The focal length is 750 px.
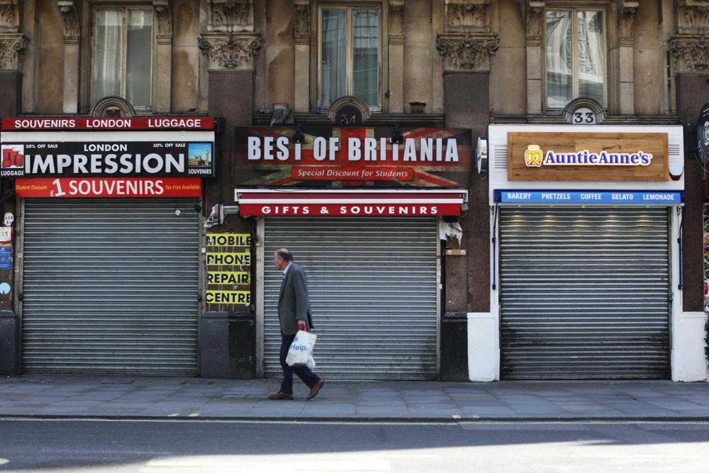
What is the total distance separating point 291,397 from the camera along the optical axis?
35.8 ft

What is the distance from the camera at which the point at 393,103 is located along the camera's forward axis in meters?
14.0

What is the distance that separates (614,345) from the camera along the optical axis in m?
13.6

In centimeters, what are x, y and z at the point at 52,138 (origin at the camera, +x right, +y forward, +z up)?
(-543, 1347, 176)

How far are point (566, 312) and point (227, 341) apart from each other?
20.1ft

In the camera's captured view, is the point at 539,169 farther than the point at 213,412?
Yes

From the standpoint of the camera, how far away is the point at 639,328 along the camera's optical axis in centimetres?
1366

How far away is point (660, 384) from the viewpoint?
13.1 meters

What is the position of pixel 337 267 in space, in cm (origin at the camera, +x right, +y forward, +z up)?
(-30, 1357, -56)

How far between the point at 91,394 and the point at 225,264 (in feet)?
10.8

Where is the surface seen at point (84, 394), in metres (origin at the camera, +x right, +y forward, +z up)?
(-4.07, 11.30, -2.38)

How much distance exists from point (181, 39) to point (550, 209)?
753cm

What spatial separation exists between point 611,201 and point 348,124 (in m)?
4.88

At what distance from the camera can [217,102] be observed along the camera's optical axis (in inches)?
539

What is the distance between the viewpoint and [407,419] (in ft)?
31.0

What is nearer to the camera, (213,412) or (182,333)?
(213,412)

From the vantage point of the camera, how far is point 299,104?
13.9m

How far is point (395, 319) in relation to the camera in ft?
44.4

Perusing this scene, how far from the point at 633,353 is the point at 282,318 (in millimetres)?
6830

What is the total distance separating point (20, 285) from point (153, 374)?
2.93 metres
